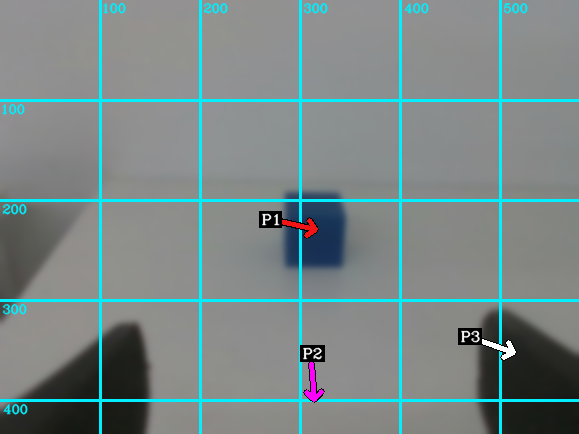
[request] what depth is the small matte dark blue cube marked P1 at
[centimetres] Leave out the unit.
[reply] 46.9
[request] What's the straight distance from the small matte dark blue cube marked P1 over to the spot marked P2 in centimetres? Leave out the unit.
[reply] 16.1
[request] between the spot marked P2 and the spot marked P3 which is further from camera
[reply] spot marked P2
